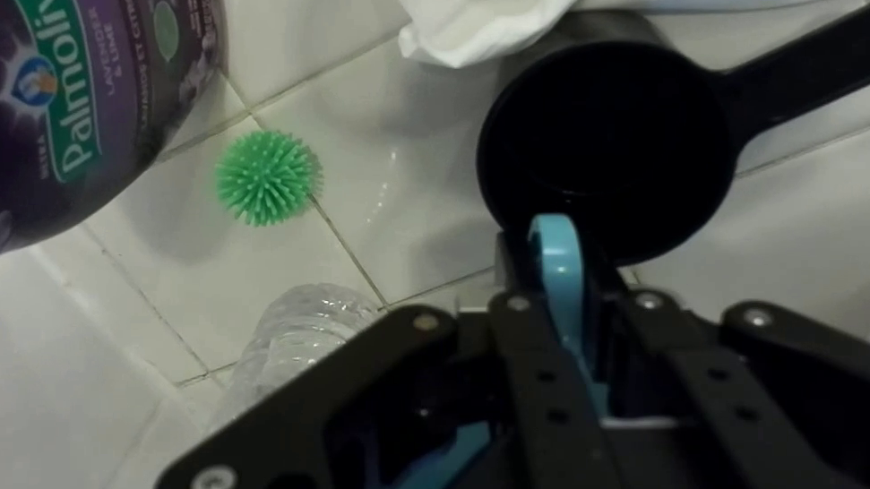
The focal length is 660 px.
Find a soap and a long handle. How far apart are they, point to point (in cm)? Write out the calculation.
Soap: at (39, 17), depth ≈ 15.9 cm
Long handle: at (848, 53), depth ≈ 17.8 cm
Offset in the image plane ≈ 20.7 cm
Depth offset = 17.8 − 15.9 = 1.9 cm
Total distance = √(offset in the image plane² + depth offset²) = √(20.7² + 1.9²) = 20.8 cm
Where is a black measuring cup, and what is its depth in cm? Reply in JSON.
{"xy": [621, 126], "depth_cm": 24.4}
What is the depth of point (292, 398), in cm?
9.9
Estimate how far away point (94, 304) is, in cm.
33.6
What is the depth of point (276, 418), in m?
0.095
